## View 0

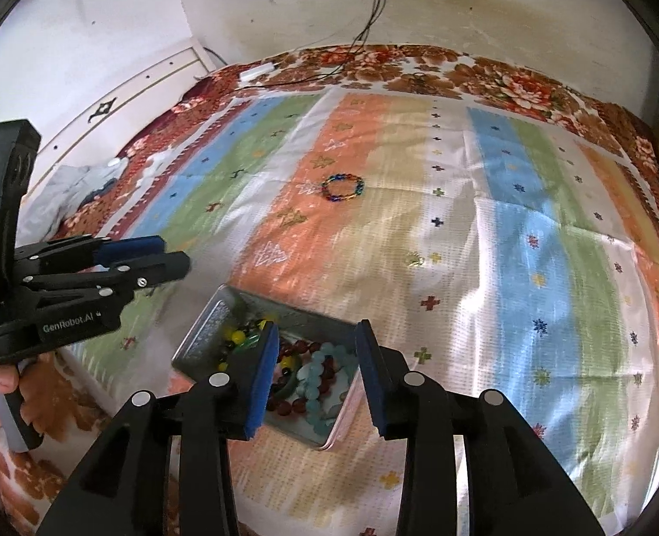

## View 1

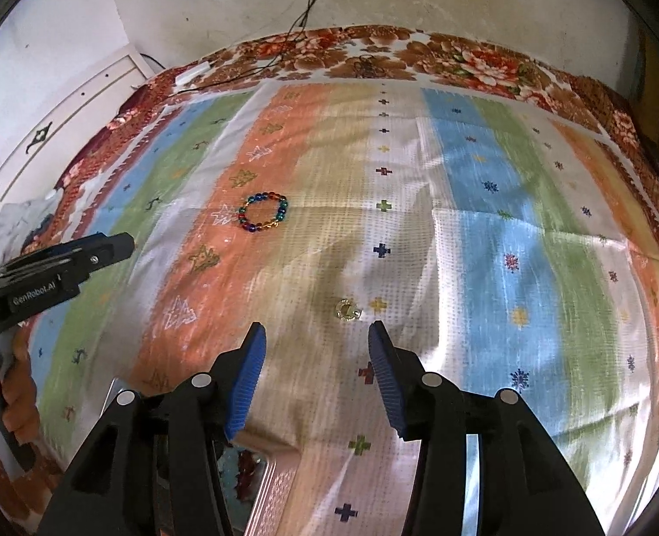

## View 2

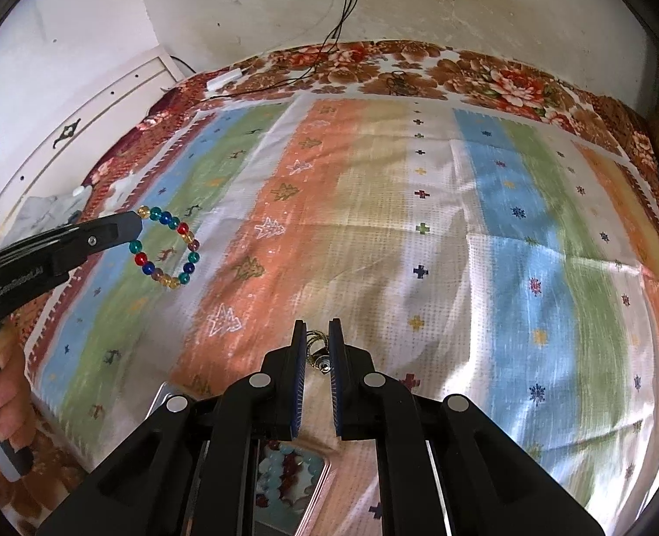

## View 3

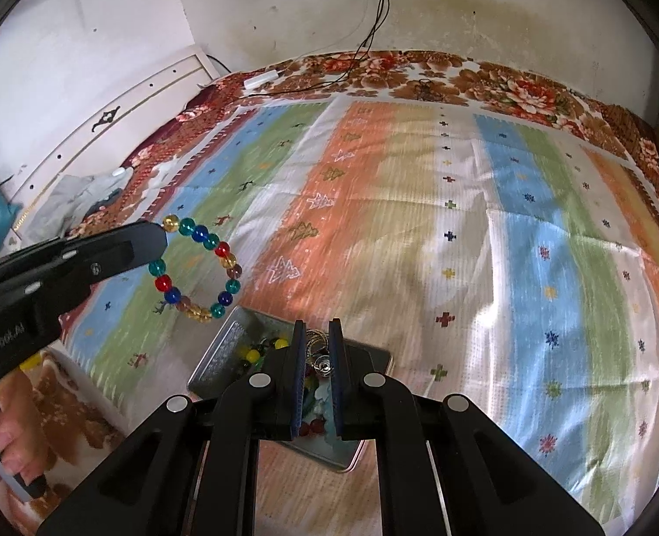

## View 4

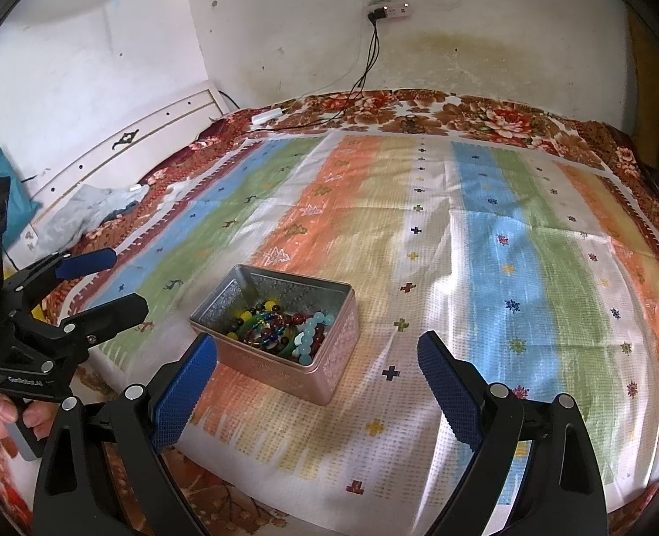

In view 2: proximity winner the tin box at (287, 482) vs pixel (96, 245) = pixel (96, 245)
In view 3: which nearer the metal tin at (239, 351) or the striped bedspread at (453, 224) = the metal tin
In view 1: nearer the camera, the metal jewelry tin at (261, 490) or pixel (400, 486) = the metal jewelry tin at (261, 490)
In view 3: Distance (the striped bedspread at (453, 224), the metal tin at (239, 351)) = 298 mm
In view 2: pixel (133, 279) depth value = 317 mm
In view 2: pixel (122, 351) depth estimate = 249 mm
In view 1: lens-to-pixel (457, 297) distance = 220 mm
